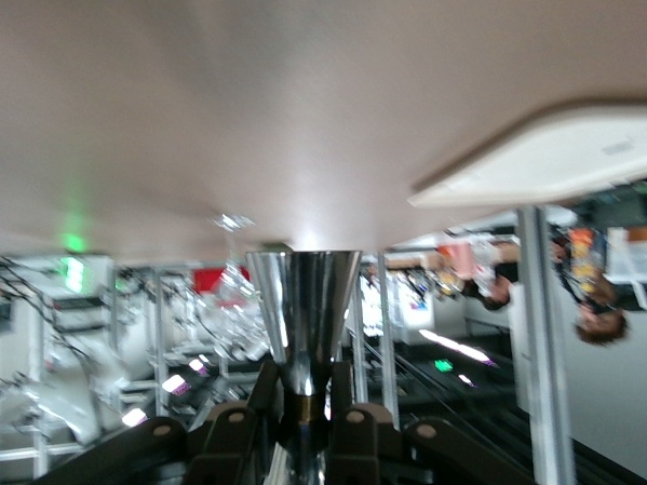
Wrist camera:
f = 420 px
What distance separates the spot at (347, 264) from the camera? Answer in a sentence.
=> From where the picture was taken, the spot at (347, 264) is about 0.133 meters away.
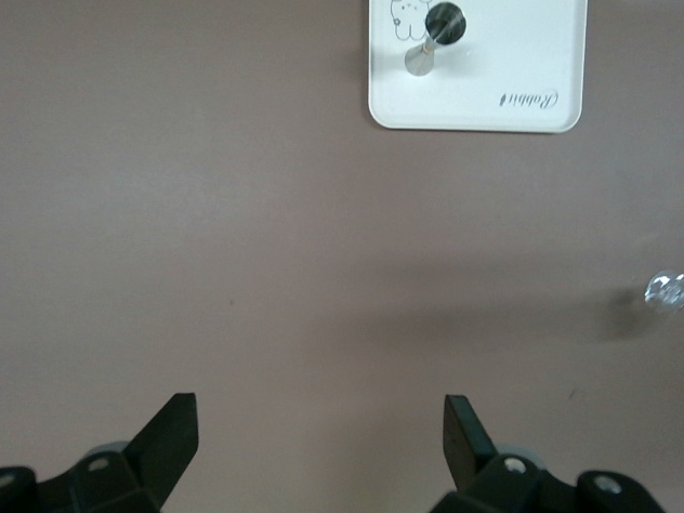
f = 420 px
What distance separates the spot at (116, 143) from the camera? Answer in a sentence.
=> From where the picture was taken, the spot at (116, 143) is about 0.566 meters away.
